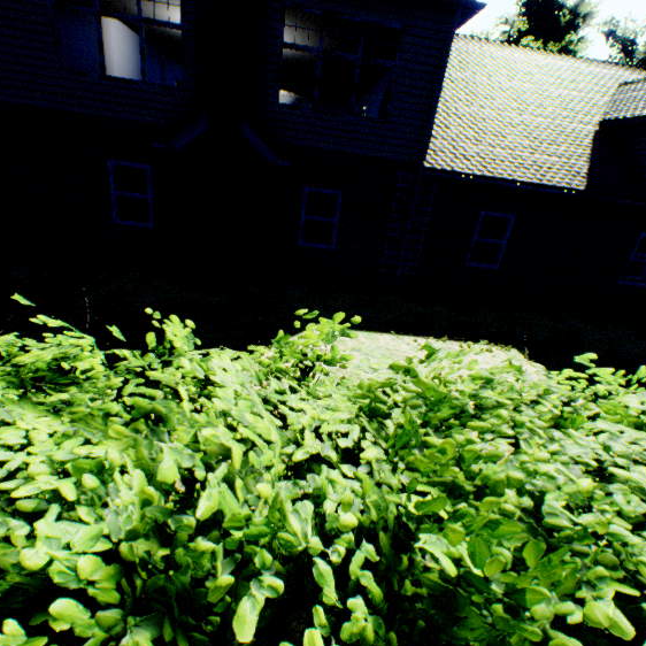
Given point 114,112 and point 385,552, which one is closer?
point 385,552

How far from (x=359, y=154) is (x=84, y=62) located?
1054 centimetres

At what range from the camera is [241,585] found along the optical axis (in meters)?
1.39

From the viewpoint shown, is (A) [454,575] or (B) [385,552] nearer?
(A) [454,575]

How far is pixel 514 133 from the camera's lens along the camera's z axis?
1071 centimetres

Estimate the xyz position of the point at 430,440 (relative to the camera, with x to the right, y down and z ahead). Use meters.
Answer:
(0.49, 0.54, 1.69)

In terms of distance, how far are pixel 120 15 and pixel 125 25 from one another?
273 inches

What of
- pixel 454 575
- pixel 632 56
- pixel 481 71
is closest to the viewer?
pixel 454 575

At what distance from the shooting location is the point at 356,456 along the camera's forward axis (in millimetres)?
1945

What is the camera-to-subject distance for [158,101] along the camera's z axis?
29.1 ft

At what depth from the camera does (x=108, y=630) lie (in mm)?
1014

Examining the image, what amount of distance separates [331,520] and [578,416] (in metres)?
1.95

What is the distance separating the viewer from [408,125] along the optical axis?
30.7ft

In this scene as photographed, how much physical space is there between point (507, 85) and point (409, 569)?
47.7 ft

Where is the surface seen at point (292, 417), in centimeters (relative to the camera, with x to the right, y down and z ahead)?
(-16, 50, 193)

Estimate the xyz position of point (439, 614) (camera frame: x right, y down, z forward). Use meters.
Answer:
(0.39, 0.98, 1.24)

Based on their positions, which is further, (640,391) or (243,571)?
(640,391)

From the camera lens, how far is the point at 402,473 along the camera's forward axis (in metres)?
1.63

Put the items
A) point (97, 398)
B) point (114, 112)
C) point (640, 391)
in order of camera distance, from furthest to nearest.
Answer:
point (114, 112), point (640, 391), point (97, 398)

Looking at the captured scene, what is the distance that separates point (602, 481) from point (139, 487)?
2.22 m

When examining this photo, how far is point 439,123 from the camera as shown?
10447 millimetres

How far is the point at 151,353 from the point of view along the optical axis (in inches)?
89.2

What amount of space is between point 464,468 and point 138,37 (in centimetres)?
1898
